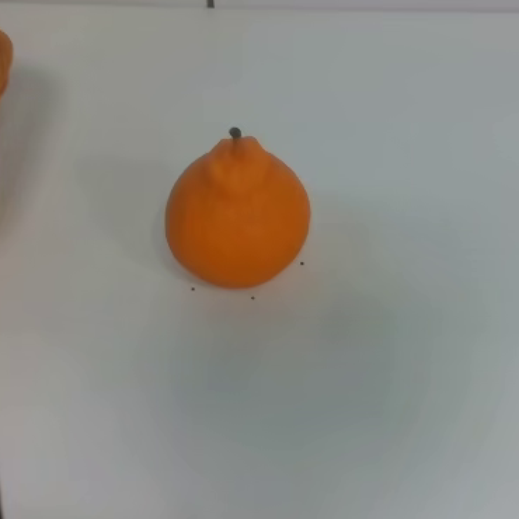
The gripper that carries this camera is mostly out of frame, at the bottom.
**Question:** How far ahead of your fingertips is the orange, counting only the way the gripper faces? Give it in m. Format: JSON
**Answer:** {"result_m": 0.331}

**Question:** How far to the side of the end effector does the orange lie? Give it in m. Format: JSON Count right as positive.
**Answer:** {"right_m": -0.031}

